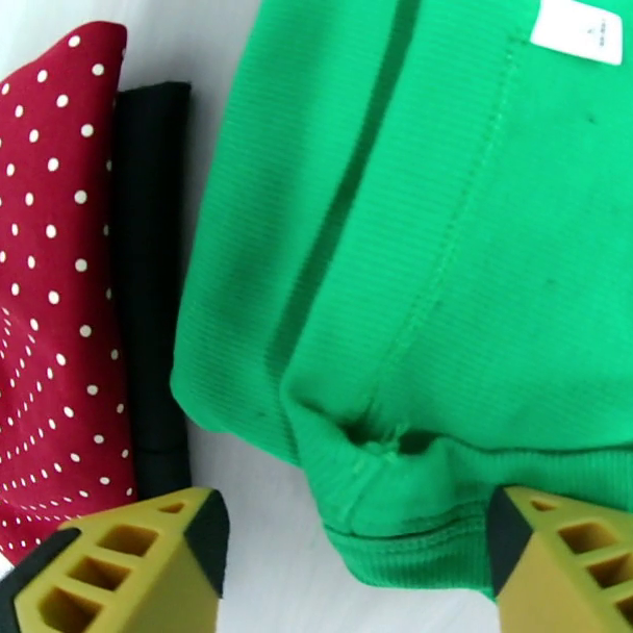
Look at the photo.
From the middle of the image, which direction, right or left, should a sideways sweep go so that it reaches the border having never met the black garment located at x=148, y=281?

Right

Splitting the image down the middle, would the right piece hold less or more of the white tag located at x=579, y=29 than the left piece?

More

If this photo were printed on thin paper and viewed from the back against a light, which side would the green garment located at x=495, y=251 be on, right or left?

Left

